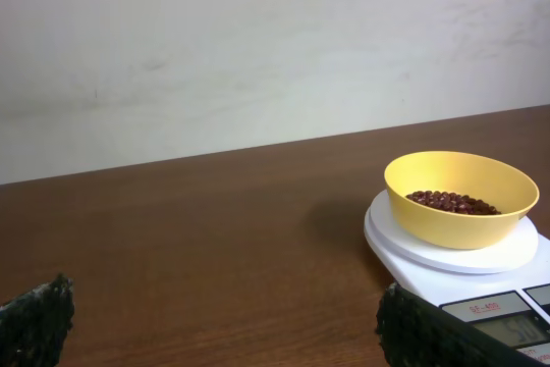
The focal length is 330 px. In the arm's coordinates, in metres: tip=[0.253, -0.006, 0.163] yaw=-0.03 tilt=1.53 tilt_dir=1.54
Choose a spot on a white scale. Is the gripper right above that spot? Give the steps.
White scale: pixel (489, 284)
Spot straight below the gripper: below the picture
Error right in the picture ≈ 0.198 m
Error up in the picture ≈ 0.131 m
Picture right, in the arm's axes = (cos(yaw), sin(yaw)) = (cos(-0.03), sin(-0.03)) = (1.000, -0.030)
Picture up, in the arm's axes = (-sin(yaw), cos(yaw)) = (0.030, 1.000)
Move = error right * picture right + error up * picture up = 0.198 * (1.000, -0.030) + 0.131 * (0.030, 1.000) = (0.202, 0.125) m
New position = tip + move = (0.253, -0.006) + (0.202, 0.125) = (0.455, 0.119) m
Length of the move = sqrt(0.202^2 + 0.125^2) = 0.238 m
Lined up (within 0.02 m)? 0.238 >= 0.02, so no
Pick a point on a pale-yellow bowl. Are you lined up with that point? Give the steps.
Pale-yellow bowl: pixel (464, 173)
Spot straight below the gripper: below the picture
Error right in the picture ≈ 0.235 m
Error up in the picture ≈ 0.241 m
Picture right, in the arm's axes = (cos(yaw), sin(yaw)) = (cos(-0.03), sin(-0.03)) = (1.000, -0.030)
Picture up, in the arm's axes = (-sin(yaw), cos(yaw)) = (0.030, 1.000)
Move = error right * picture right + error up * picture up = 0.235 * (1.000, -0.030) + 0.241 * (0.030, 1.000) = (0.242, 0.234) m
New position = tip + move = (0.253, -0.006) + (0.242, 0.234) = (0.495, 0.228) m
Length of the move = sqrt(0.242^2 + 0.234^2) = 0.337 m
Lined up (within 0.02 m)? 0.337 >= 0.02, so no
